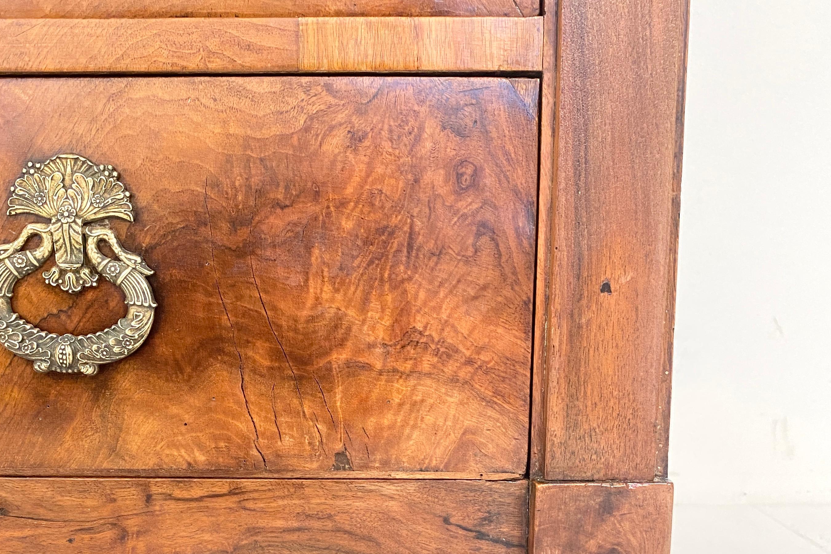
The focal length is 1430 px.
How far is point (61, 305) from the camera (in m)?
0.70
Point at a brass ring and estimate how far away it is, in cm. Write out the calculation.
Pixel: (73, 267)
Edges: (66, 153), (71, 372)
Apparent size = √((71 - 66)² + (372 - 153)²) = 219 px
Real size ≈ 10.5 cm
Distance = focal length · real size / apparent size = 1430 · 10.5 / 219 = 68.6 cm
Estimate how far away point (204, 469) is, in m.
0.71
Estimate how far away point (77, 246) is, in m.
0.68
